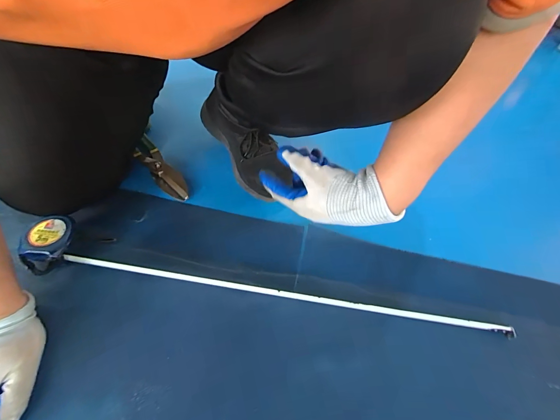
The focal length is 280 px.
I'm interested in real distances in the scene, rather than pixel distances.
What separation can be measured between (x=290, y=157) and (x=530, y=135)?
4.542ft

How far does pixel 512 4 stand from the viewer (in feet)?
0.564

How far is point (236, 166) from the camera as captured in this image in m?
0.497

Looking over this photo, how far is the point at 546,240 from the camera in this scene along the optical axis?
959mm

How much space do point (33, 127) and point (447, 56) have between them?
1.447ft

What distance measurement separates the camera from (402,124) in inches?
10.73

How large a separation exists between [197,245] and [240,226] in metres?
0.076

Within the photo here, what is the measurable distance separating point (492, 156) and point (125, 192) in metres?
1.581

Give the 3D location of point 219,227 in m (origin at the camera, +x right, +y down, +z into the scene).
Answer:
(-0.103, 0.030, 0.469)

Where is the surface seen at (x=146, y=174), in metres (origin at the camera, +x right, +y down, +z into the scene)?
(-0.236, -0.063, 0.489)

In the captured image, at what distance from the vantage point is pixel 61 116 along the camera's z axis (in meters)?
0.350

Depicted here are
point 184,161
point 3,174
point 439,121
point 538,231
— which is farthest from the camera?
point 538,231

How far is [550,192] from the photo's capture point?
1059 millimetres

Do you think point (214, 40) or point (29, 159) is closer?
point (214, 40)

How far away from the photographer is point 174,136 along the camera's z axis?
1.803 feet

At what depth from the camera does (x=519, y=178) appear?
1201 mm

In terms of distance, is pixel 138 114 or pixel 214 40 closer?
pixel 214 40

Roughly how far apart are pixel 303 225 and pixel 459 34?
31.6 centimetres

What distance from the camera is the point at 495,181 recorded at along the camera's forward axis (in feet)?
4.296

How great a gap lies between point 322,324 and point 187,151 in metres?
0.412

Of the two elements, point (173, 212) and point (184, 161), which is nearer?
point (173, 212)

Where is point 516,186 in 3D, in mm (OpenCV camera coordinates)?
(1035, -102, 1205)

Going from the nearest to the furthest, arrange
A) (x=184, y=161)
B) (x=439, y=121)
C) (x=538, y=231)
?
(x=439, y=121)
(x=184, y=161)
(x=538, y=231)
